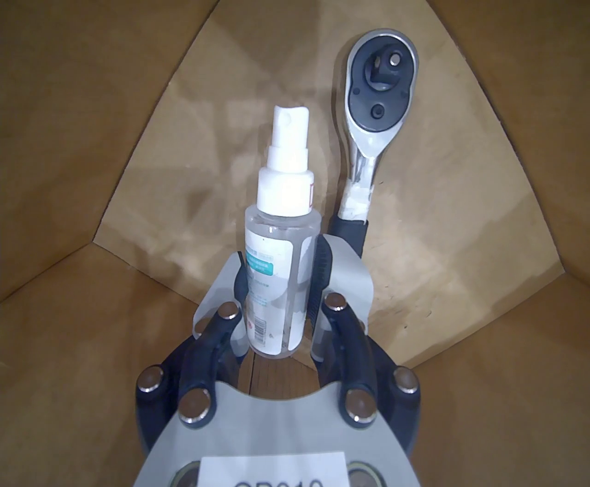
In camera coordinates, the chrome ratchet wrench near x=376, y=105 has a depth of 10.1 cm.
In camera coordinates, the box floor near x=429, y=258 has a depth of 15.5 cm.
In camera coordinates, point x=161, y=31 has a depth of 7.5 cm.
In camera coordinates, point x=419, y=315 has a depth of 18.1 cm.
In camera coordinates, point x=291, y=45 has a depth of 10.0 cm.
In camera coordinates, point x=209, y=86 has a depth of 10.7 cm.
